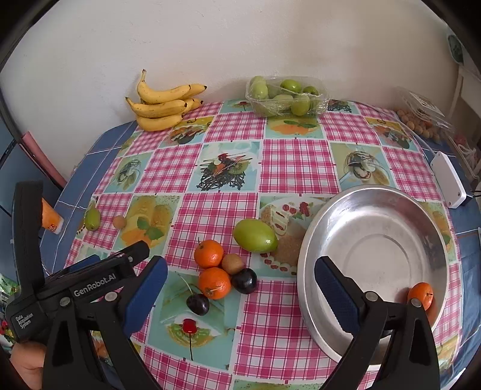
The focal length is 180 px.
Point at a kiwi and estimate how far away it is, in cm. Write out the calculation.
Pixel: (232, 263)
Opposite edges: (224, 255), (239, 271)
Span in the image = √((239 − 224)² + (271 − 255)²) = 22 px
Actual span ≈ 2.6 cm
Distance from the camera = focal length × actual span / span in the image = 180 × 2.6 / 22 = 21.3 cm
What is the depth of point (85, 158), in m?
0.523
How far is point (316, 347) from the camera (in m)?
0.151
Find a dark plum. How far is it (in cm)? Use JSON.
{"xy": [244, 280], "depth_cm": 19.3}
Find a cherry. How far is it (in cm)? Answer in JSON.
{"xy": [198, 304], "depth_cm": 18.7}
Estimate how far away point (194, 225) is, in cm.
26.9
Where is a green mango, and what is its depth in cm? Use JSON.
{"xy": [255, 238], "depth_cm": 20.7}
